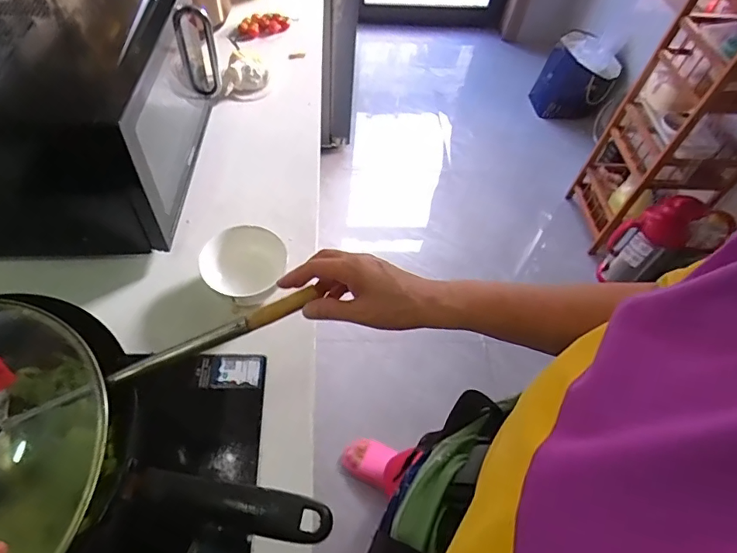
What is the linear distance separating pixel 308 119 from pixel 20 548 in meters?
0.811

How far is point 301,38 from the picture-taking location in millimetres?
1121

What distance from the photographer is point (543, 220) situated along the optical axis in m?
2.715

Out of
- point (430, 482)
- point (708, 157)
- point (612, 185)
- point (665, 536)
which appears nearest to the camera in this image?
point (665, 536)

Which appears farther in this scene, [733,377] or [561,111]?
[561,111]

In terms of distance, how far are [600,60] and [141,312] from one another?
2429 mm

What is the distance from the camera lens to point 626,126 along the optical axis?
1.796 meters

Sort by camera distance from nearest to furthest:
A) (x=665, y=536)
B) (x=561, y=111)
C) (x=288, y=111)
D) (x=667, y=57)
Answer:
(x=665, y=536) < (x=288, y=111) < (x=667, y=57) < (x=561, y=111)

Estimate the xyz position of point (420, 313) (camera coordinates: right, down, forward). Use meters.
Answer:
(0.044, 0.032, 0.421)

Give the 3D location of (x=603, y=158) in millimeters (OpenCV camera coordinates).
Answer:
(994, -508, 2067)

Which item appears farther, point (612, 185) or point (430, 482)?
point (612, 185)

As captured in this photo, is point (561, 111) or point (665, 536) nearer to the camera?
point (665, 536)

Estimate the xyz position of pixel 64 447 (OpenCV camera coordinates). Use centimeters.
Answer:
(-29.2, 16.3, 44.2)

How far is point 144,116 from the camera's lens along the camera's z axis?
0.824 m

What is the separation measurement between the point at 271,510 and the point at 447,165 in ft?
6.751

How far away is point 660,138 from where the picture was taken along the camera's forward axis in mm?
1828

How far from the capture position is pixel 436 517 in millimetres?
350

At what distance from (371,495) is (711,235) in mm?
1392

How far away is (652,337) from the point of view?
9.99 inches

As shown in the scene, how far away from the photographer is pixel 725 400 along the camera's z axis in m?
0.203

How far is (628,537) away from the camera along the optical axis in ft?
0.645

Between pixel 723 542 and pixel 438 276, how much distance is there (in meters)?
1.665

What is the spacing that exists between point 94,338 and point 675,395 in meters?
0.472
